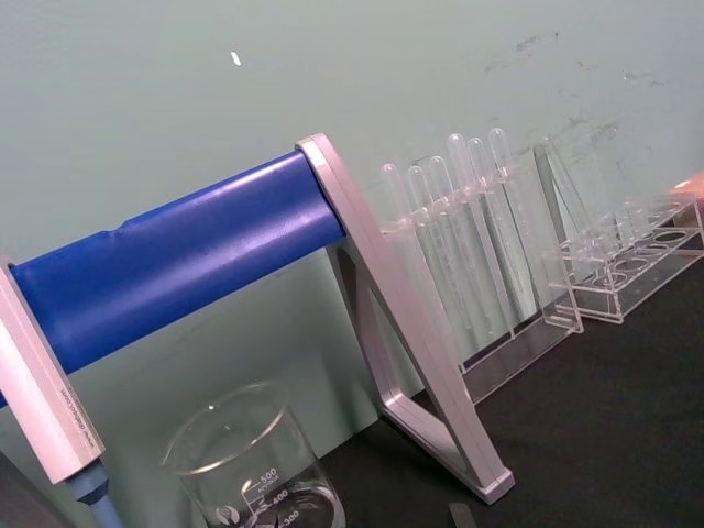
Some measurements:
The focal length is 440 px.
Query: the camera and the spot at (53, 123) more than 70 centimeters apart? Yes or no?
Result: No.
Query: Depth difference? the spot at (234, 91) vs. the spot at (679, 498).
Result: Roughly 12.8 centimeters.
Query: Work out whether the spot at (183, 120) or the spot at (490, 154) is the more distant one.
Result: The spot at (490, 154).
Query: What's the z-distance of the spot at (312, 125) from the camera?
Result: Roughly 47.6 centimeters.
